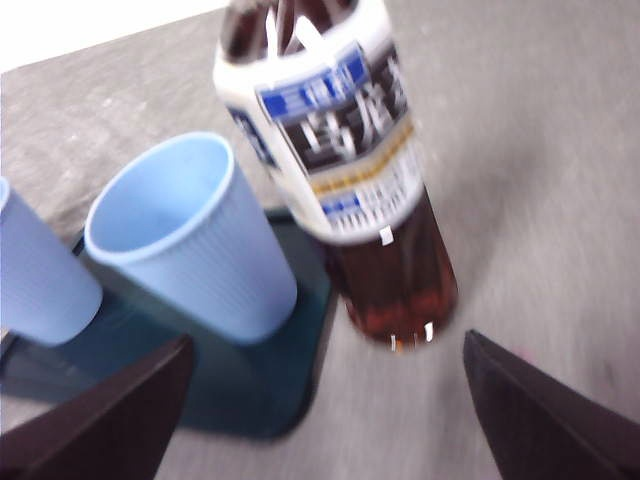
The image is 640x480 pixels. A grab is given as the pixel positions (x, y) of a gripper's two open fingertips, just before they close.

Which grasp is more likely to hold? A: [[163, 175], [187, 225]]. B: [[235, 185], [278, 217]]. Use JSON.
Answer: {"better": "A", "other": "finger_hits_object"}

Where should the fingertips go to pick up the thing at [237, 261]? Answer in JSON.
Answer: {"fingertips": [[119, 286], [273, 200]]}

